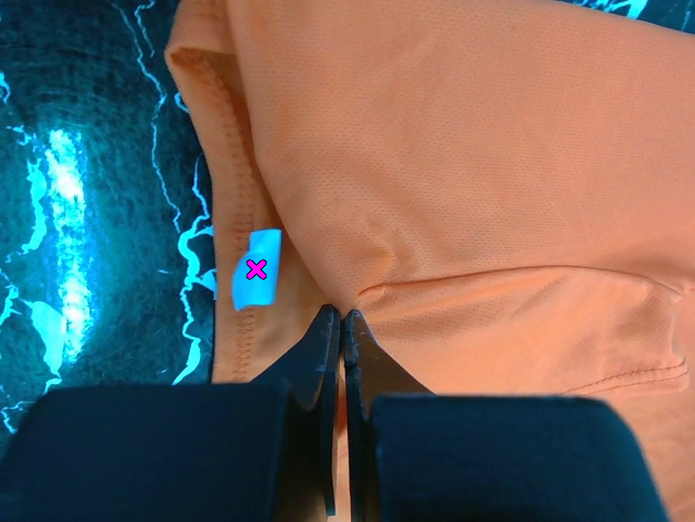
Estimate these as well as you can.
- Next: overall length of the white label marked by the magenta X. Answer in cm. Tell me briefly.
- 2.6 centimeters, roughly.
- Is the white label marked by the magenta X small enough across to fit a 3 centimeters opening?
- yes
